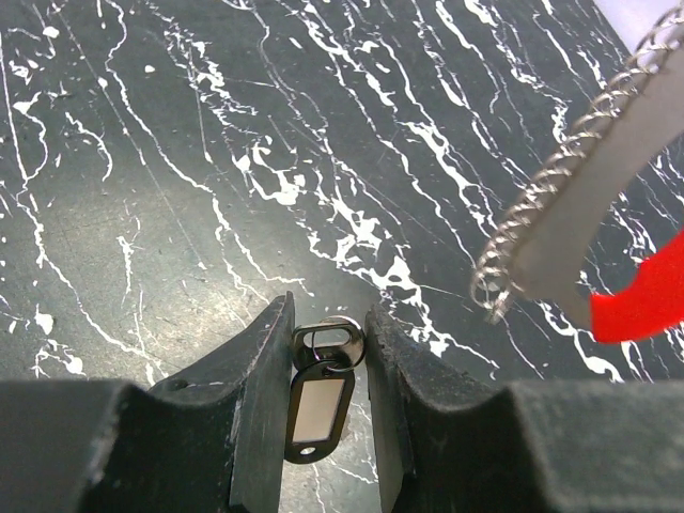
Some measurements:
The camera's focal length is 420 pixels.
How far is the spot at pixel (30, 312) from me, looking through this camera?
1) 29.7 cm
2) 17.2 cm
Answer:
2)
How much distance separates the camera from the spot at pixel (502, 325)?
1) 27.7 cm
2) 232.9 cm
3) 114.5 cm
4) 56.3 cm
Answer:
1)
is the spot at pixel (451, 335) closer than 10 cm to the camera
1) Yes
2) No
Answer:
2)
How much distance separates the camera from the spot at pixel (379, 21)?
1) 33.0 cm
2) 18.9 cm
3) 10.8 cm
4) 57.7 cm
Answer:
1)
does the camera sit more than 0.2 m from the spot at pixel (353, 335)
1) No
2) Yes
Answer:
1)
